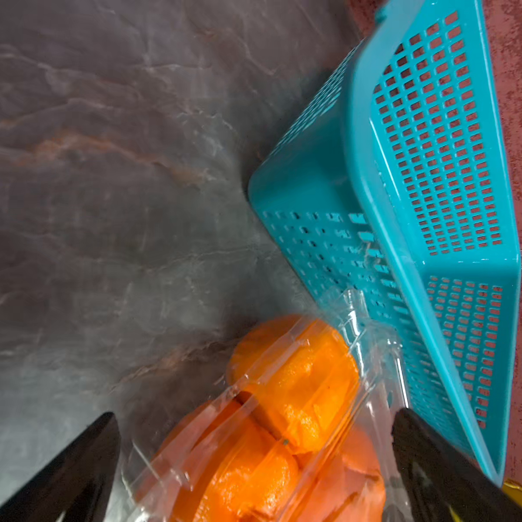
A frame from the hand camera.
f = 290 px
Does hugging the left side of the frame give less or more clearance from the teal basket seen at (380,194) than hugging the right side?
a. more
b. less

a. more

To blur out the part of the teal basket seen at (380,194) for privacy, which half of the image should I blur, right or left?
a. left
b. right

b. right

